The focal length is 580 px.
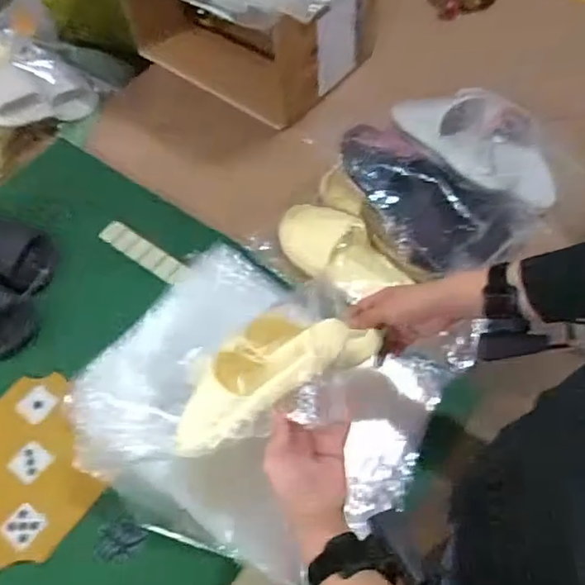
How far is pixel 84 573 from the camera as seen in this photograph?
68.0 cm

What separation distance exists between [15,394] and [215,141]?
0.534 meters

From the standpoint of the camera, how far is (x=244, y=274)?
0.843 metres

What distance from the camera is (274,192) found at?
3.387 ft

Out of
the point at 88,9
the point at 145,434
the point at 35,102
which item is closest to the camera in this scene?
the point at 145,434

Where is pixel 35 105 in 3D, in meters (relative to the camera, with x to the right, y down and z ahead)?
(-0.449, -0.328, 1.019)

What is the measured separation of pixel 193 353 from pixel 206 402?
18.6 cm

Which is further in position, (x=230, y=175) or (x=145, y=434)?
(x=230, y=175)

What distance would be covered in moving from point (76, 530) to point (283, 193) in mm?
618

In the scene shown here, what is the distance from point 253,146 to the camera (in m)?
1.033

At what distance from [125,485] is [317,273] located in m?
0.378

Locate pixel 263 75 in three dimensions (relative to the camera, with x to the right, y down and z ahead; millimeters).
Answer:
(-55, -409, 1097)

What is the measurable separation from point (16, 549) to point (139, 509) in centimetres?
15.5

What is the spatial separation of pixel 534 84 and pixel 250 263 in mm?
1041

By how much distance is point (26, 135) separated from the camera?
3.362 feet

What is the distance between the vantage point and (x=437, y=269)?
31.40 inches

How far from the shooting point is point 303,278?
2.757ft

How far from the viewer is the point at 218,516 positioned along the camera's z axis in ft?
2.153

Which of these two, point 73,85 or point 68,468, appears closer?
point 68,468

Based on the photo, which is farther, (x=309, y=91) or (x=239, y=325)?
(x=309, y=91)

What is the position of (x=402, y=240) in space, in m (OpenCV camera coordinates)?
(0.152, -0.072, 0.803)

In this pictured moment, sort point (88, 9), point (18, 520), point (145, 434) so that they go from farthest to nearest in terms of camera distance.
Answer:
point (88, 9) > point (18, 520) > point (145, 434)

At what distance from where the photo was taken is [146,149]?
40.35 inches
